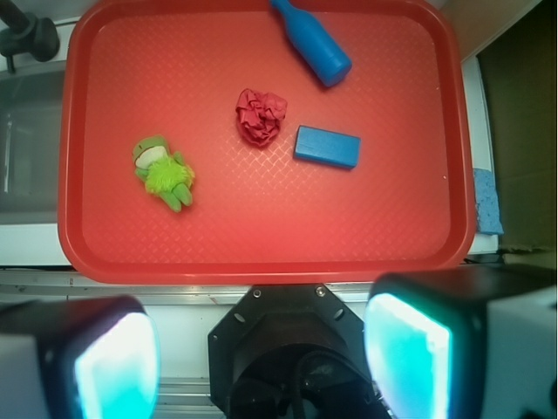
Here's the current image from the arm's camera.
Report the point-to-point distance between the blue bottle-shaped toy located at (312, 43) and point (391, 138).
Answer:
approx. 0.126 m
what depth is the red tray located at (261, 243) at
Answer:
approx. 0.293 m
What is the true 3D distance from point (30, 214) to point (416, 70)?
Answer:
approx. 0.451 m
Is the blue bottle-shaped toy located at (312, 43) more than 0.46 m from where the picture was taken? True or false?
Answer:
false
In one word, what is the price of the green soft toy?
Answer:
Unknown
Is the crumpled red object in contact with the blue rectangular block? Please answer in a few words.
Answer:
No, they are apart.
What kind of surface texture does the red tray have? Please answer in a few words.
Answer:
A fine, raised crisscross texture
